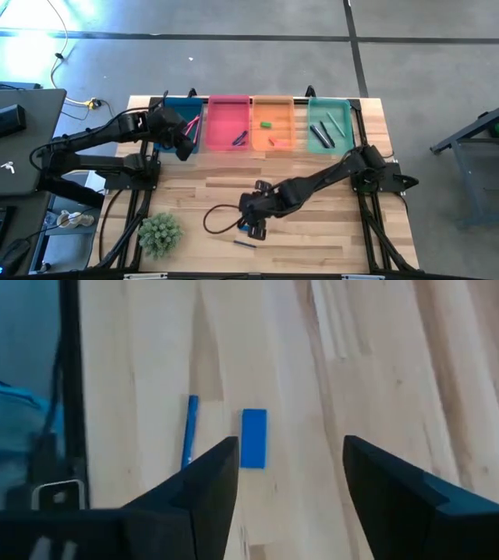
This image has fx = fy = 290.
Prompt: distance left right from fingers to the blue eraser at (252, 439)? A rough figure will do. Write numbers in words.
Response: Two centimetres left.

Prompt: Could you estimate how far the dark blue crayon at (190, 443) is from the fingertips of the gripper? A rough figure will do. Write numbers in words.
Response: Seventeen centimetres.

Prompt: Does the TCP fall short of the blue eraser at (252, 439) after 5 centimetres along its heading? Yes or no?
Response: Yes.

